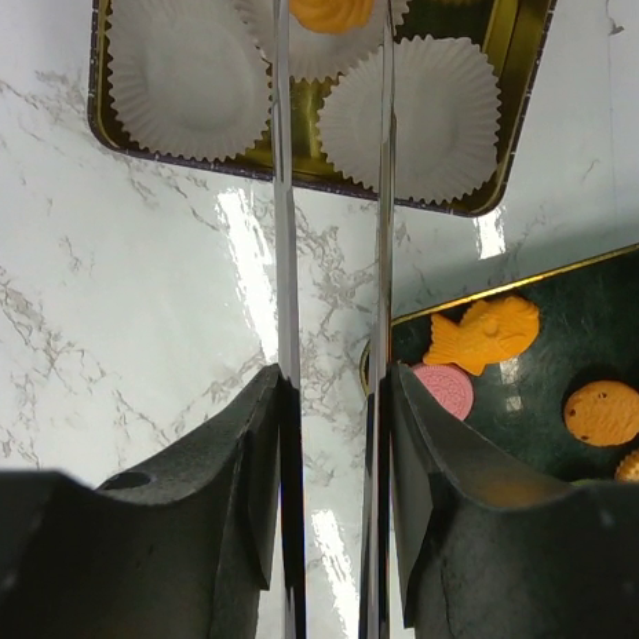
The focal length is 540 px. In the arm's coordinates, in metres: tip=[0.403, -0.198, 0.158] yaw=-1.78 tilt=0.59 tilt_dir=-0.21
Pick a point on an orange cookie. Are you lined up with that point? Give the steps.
Orange cookie: pixel (603, 412)
Where the gripper would land: (338, 267)
Error right in the picture ≈ 0.147 m
Error up in the picture ≈ -0.078 m
Picture right, in the arm's axes = (cos(yaw), sin(yaw)) = (cos(-1.78), sin(-1.78)) = (-0.208, -0.978)
Picture up, in the arm's axes = (-sin(yaw), cos(yaw)) = (0.978, -0.208)
Move = error right × picture right + error up × picture up = 0.147 × (-0.208, -0.978) + (-0.078) × (0.978, -0.208) = (-0.107, -0.128) m
Goal = tip + move = (0.403, -0.198) + (-0.107, -0.128) = (0.296, -0.326) m
Length of the move = √((-0.107)² + (-0.128)²) = 0.167 m
Lined up (within 0.02 m)? 0.167 ≥ 0.02, so no
